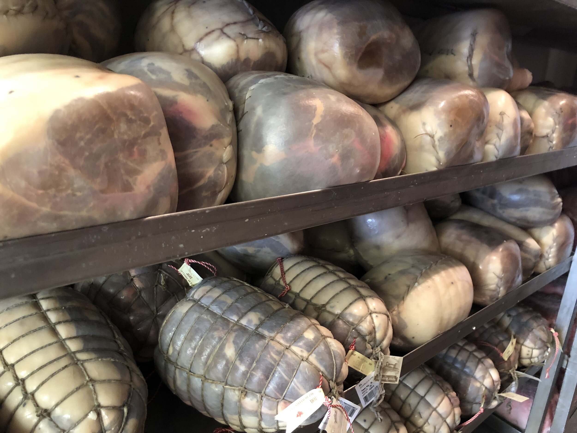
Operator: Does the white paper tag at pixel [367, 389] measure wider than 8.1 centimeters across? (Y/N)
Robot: N
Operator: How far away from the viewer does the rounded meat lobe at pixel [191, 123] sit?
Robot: Looks like 53 centimeters.
